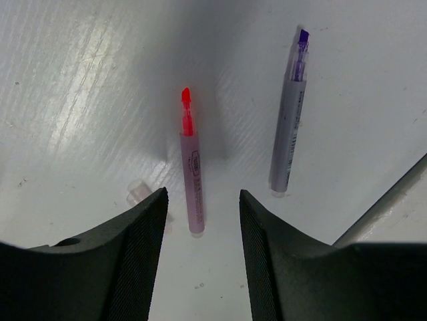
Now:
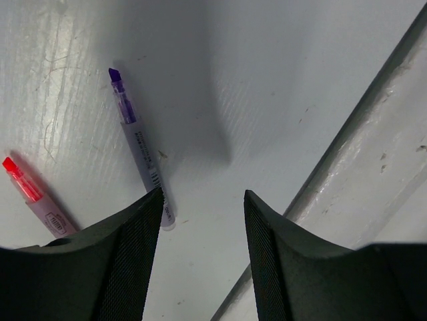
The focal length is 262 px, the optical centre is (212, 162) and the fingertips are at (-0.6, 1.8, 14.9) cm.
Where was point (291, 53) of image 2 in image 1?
out of view
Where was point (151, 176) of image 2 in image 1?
[292, 137]
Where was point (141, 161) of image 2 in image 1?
[293, 119]
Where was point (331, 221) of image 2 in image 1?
[407, 227]
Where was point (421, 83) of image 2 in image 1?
out of view
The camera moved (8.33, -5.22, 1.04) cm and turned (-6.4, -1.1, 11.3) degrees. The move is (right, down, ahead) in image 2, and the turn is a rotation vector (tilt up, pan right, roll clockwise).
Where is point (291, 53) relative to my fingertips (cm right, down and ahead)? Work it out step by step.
Match in image 1: out of view, so can't triangulate
Depth ≈ 13.9 cm
Right of the camera = (x − centre x) × depth / focal length = (291 − 212) × 13.9 / 262 = 4.2 cm
Down from the camera = (y − centre y) × depth / focal length = (53 − 162) × 13.9 / 262 = -5.8 cm
From the fingertips = (right, down, depth) − fingertips = (4.2, -5.8, 13.9) − (-0.6, 1.8, 14.9) = (4.8, -7.6, -1.0) cm
Would the fingertips close on that exact spot? no
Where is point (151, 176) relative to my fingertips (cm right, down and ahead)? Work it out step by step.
Match in image 1: (292, 137)
Lens distortion: small
Without the rotation = (292, 137) rotated by (6.4, 1.1, -11.3) degrees = (290, 91)
Parallax in x = 290 − 151 = 139 px
Pixels from centre = 290 − 212 = 78 px
Depth = (focal length × move right − pixels from centre × move ahead) / parallax = (262 × 8.33 − 78 × 1.04) / 139 = (2182.46 − 81.12) / 139 = 2101.34 / 139 = 15.1 cm
Right of the camera = (x − centre x) × depth / focal length = (151 − 212) × 15.1 / 262 = -3.5 cm
Down from the camera = (y − centre y) × depth / focal length = (176 − 162) × 15.1 / 262 = 0.8 cm
From the fingertips = (right, down, depth) − fingertips = (-3.5, 0.8, 15.1) − (-0.6, 1.8, 14.9) = (-2.9, -1.0, 0.2) cm
Would the fingertips close on that exact spot? maybe
